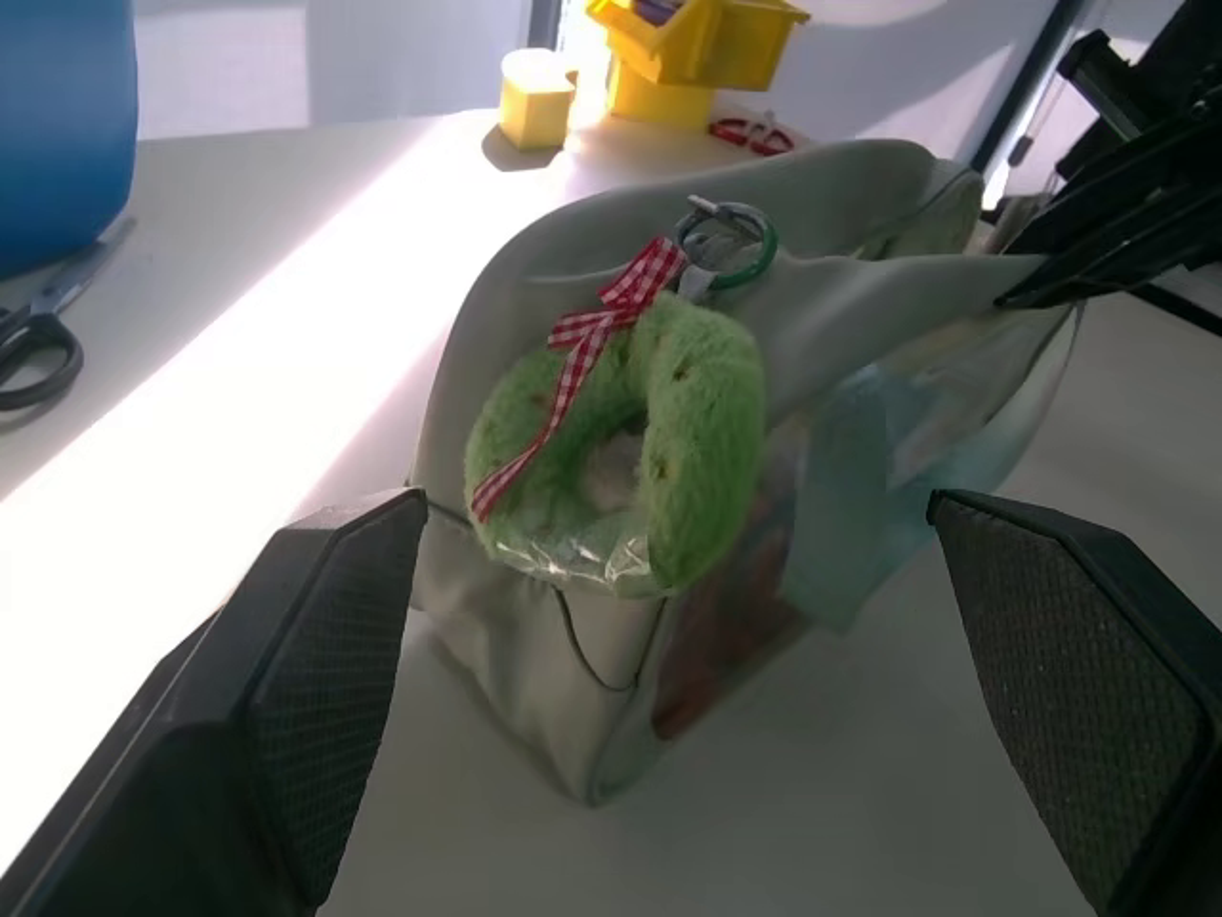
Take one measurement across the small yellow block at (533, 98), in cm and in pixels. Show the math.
Physical size ~ 5.8 cm
Endpoints: (501, 98), (571, 98)
Size in the image = 571 - 501 = 70 px
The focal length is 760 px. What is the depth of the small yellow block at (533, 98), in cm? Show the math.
Distance = focal length * physical size / size in the image = 760 * 5.8 / 70 = 63.0 cm
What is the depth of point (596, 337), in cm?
15.3
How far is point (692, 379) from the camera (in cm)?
13.6
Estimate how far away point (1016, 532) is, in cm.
8.2
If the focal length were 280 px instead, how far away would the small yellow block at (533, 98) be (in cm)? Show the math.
Distance = focal length * physical size / size in the image = 280 * 5.8 / 70 = 23.2 cm
